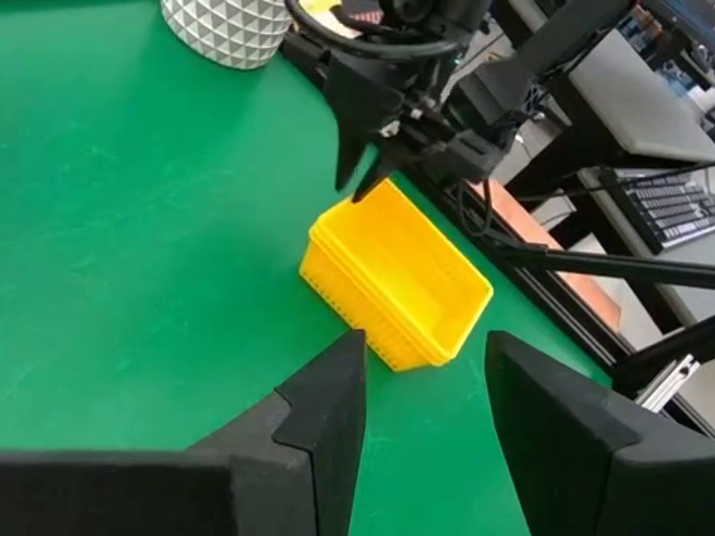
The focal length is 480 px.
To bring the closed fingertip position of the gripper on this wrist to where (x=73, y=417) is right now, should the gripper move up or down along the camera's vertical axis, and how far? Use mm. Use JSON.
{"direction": "down", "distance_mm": 69}

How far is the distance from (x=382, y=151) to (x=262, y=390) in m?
0.203

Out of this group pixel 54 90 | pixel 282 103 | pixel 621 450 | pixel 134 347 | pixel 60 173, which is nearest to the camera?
pixel 621 450

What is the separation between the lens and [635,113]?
878mm

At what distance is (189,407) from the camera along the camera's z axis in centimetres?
32.9

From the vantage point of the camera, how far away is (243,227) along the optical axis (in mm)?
435

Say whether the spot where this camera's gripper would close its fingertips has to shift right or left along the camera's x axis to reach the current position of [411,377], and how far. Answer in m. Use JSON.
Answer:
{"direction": "right", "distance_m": 0.035}

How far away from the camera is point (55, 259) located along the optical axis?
1.102ft

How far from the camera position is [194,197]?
1.389 ft

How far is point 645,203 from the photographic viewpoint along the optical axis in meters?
0.792

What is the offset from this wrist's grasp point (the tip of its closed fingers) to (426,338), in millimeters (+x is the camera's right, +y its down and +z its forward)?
(39, 36, 271)

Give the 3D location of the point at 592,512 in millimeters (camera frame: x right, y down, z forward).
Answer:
(30, 32, 60)

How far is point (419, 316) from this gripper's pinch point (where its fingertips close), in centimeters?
36.0

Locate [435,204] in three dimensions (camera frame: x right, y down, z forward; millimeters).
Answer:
(100, -80, 609)

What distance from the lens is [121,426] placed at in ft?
0.992

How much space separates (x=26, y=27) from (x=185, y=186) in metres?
0.194

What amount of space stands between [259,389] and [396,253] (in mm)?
197

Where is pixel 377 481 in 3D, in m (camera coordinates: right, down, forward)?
(0.016, 0.165, 0.370)

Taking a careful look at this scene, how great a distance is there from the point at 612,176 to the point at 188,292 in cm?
71.7

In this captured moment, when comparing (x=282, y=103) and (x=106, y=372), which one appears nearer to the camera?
(x=106, y=372)

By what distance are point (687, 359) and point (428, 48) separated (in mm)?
492

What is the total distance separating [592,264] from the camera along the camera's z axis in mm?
564

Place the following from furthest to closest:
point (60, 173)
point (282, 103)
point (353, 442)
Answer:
point (282, 103)
point (60, 173)
point (353, 442)

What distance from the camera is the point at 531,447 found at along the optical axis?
0.079 meters

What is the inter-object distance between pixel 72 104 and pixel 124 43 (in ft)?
0.358

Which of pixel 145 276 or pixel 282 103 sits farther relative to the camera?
pixel 282 103

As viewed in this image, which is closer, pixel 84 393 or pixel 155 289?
pixel 84 393
